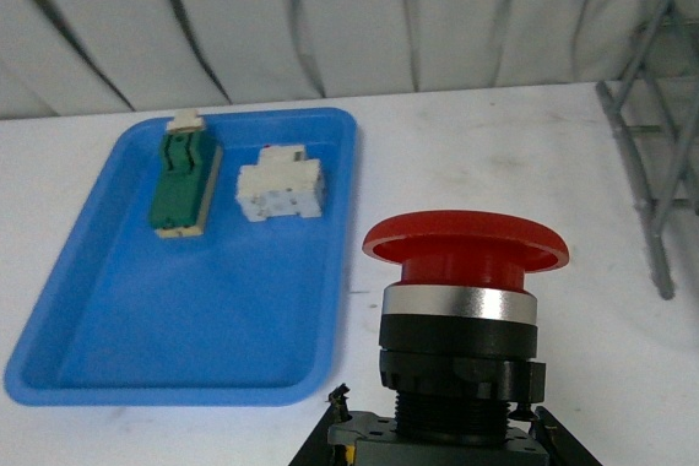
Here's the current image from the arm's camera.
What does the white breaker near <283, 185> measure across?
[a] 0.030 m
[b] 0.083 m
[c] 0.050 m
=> b
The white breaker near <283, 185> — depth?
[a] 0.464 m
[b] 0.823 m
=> a
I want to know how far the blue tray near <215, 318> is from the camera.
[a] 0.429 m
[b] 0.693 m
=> a
